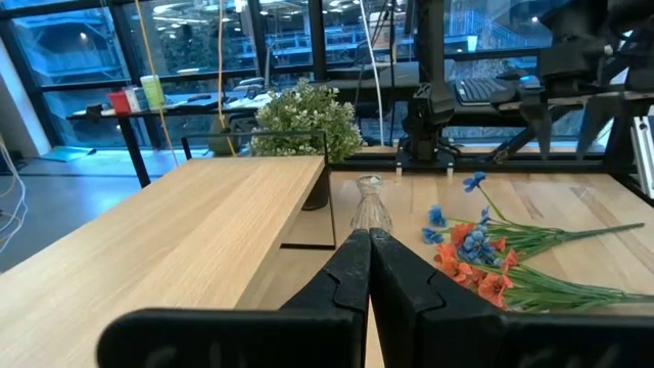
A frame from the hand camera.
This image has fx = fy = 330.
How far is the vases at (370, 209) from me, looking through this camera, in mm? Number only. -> 448
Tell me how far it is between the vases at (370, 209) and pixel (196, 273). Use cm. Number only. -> 26.3
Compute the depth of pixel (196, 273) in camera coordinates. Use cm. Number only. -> 23.4
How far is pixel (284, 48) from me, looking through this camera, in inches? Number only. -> 114.9
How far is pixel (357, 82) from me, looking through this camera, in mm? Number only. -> 1039
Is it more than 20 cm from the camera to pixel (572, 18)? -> Yes.
